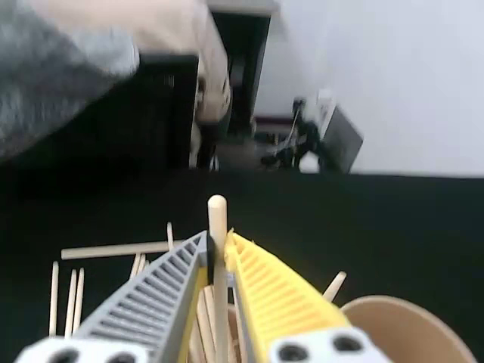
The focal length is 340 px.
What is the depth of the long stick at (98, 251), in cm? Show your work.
Actual size ≈ 11.9 cm
Endpoints: (61, 254), (168, 246)
Size in the image = √((168 − 61)² + (254 − 246)²) = 107 px
Depth = focal length × actual size ÷ size in the image = 340 × 11.9 ÷ 107 = 37.8 cm
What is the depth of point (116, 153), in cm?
49.7
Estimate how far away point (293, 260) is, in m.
0.425
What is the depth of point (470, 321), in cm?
39.2
